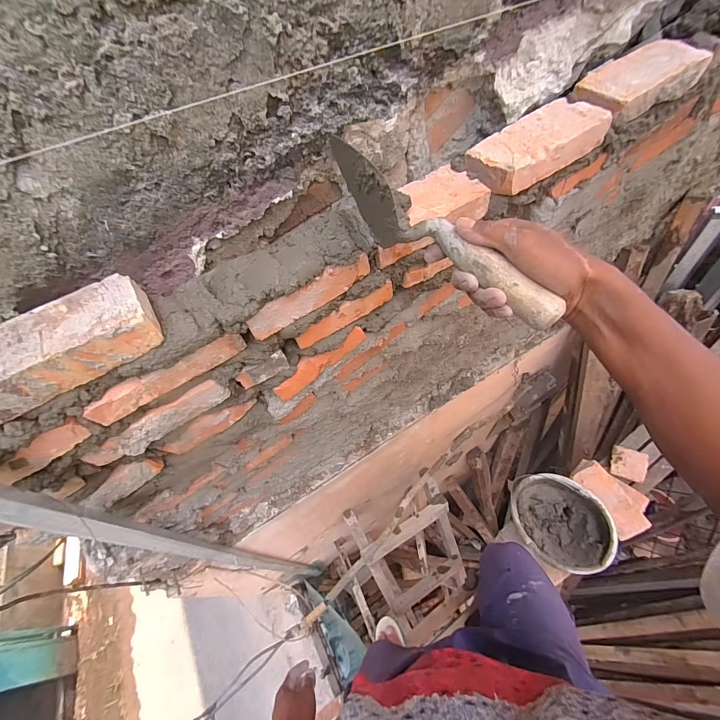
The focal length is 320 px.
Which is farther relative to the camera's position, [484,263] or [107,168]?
[107,168]

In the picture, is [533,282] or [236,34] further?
[236,34]

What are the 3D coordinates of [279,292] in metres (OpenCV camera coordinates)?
(-0.094, -0.078, 0.377)

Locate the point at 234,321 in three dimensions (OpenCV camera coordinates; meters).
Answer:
(-0.143, -0.044, 0.368)

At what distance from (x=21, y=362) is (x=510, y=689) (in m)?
0.562

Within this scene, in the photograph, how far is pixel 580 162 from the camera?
19.02 inches

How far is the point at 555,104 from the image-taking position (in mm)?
482

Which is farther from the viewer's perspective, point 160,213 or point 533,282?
point 160,213

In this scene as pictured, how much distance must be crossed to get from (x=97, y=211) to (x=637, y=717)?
0.652 m

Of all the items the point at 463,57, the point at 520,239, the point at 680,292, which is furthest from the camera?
the point at 680,292

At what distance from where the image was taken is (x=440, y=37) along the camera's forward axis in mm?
404

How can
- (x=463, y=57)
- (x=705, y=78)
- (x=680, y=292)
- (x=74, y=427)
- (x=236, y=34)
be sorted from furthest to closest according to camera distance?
(x=680, y=292), (x=705, y=78), (x=463, y=57), (x=74, y=427), (x=236, y=34)

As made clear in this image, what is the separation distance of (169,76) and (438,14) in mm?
323

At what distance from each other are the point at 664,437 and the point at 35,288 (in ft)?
2.151

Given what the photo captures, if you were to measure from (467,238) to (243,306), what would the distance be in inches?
9.72

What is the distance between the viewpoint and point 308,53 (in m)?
0.359

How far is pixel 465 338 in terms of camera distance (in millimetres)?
754

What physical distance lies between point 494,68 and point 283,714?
1028 mm

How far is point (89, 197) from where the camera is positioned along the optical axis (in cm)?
33.9

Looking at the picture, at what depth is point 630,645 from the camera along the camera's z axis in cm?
176.6

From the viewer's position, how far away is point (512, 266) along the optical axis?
289mm

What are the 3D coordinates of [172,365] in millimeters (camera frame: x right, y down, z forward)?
(-210, 6, 362)

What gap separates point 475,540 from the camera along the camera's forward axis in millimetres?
2245
